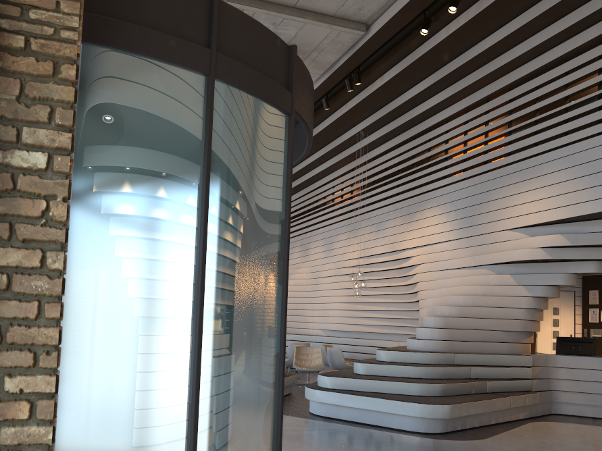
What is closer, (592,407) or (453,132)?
(592,407)

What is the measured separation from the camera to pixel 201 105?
2744 mm

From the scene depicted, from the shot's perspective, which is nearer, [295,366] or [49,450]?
[49,450]

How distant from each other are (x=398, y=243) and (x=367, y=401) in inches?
230

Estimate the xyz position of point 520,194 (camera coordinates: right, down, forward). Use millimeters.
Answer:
(3428, -469, 9474)

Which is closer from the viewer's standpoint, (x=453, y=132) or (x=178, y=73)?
(x=178, y=73)

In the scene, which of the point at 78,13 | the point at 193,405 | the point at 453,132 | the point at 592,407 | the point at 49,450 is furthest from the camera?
the point at 453,132

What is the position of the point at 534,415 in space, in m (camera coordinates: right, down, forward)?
(3.45, 2.80, 8.66)

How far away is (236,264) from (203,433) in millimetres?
790

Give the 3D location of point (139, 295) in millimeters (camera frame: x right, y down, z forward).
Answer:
(-674, 292, 2456)

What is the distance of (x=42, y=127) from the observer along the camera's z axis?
6.94 ft

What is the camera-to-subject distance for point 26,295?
2.01 meters

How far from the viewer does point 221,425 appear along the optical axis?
265 centimetres

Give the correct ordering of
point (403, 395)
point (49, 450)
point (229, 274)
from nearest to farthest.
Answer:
1. point (49, 450)
2. point (229, 274)
3. point (403, 395)

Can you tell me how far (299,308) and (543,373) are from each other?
8907mm

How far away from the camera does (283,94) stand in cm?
319

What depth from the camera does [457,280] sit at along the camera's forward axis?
10487 mm

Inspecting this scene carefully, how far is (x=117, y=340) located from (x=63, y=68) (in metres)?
1.05

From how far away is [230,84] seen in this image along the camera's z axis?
2.87 metres

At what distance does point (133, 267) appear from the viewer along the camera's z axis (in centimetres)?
246

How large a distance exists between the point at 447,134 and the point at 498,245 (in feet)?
9.13

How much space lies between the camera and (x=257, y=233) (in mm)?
2951

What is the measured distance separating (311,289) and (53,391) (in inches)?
593
